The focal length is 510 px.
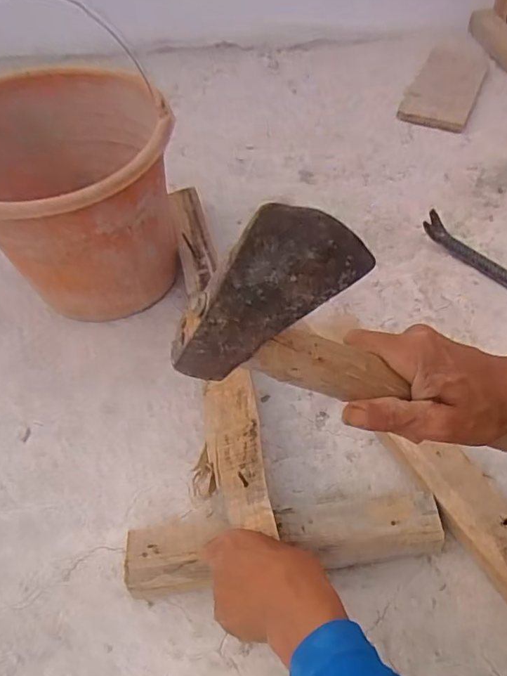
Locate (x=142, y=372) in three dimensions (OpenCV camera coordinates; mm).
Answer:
(-128, 59, 663)

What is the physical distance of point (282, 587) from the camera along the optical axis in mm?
322

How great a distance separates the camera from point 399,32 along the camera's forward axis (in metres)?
1.434

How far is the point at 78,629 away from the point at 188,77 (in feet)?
3.756

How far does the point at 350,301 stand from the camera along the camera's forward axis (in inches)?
28.20

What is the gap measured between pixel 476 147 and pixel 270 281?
908mm

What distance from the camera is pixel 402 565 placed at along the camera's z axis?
454 mm

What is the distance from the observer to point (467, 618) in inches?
16.04

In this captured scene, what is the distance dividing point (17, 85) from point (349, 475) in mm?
606

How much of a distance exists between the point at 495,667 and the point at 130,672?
1.077ft

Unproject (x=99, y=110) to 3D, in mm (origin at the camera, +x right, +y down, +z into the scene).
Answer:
(-178, -256, 773)

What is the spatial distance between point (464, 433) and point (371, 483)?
0.765 ft

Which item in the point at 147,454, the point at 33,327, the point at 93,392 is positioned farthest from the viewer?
the point at 33,327

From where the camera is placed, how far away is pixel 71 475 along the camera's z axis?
22.23 inches

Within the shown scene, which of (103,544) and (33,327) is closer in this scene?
(103,544)

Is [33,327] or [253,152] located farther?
[253,152]

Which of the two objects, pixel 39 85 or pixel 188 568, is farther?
pixel 39 85

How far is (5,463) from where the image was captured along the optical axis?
0.582 metres

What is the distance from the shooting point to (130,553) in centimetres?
45.4

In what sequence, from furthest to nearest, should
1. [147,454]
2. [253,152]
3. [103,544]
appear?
[253,152] → [147,454] → [103,544]

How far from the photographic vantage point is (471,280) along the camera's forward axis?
740 mm

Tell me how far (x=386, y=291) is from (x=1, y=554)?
567mm

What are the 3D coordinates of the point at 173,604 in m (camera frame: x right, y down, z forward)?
(-0.075, 0.257, 0.447)
